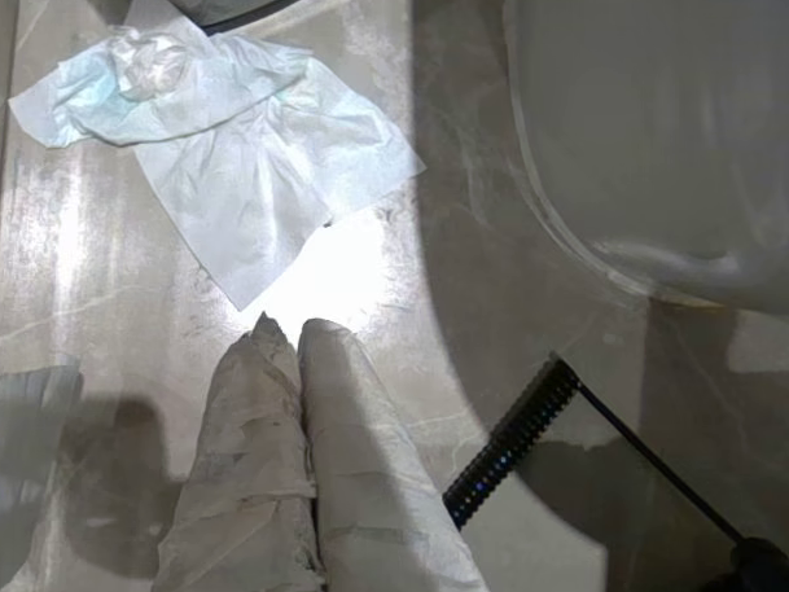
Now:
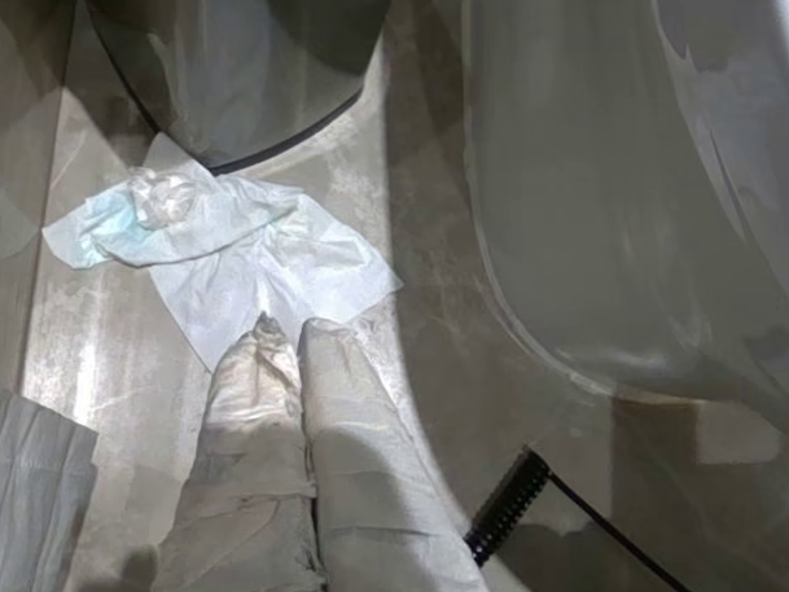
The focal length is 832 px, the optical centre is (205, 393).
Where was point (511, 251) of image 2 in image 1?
[554, 131]
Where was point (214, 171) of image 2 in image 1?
[208, 30]
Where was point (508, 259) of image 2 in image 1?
[550, 140]
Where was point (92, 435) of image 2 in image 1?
[73, 368]
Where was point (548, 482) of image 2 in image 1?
[576, 394]
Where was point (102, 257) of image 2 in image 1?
[80, 134]
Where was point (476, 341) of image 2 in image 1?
[505, 233]
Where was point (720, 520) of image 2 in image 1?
[758, 433]
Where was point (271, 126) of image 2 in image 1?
out of view
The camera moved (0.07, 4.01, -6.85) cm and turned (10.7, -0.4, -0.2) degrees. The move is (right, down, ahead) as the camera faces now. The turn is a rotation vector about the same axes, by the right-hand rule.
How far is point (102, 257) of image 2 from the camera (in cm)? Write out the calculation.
Match in image 1: (80, 134)
Lens distortion: small
Corrected for the turn = (80, 134) rotated by (-10.7, 0.4, 0.2) degrees = (91, 297)
Disparity in y = 297 - 257 = 40 px
Pixels from centre = 297 - 393 = -96 px
Depth = (focal length * move down - pixels from centre * move ahead) / disparity = (832 * 4.01 - (-96) * (-6.85)) / 40 = (3336.32 - 657.6) / 40 = 2678.72 / 40 = 67.0 cm
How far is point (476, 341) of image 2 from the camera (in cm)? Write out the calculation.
Match in image 1: (505, 233)
Lens distortion: small
Corrected for the turn = (505, 233) rotated by (-10.7, 0.4, 0.2) degrees = (506, 391)
Disparity in y = 391 - 341 = 50 px
Pixels from centre = 391 - 393 = -2 px
Depth = (focal length * move down - pixels from centre * move ahead) / disparity = (832 * 4.01 - (-2) * (-6.85)) / 50 = (3336.32 - 13.7) / 50 = 3322.62 / 50 = 66.5 cm
